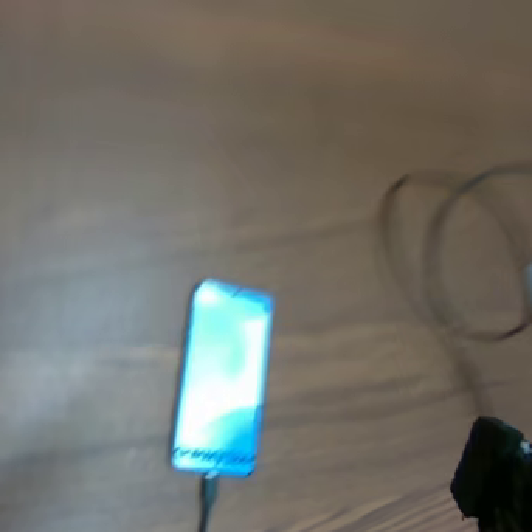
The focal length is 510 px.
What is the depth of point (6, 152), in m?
0.42
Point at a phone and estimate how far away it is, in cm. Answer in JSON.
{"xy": [224, 365], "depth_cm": 44.1}
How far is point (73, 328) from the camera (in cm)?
40.8
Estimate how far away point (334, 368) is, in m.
0.49
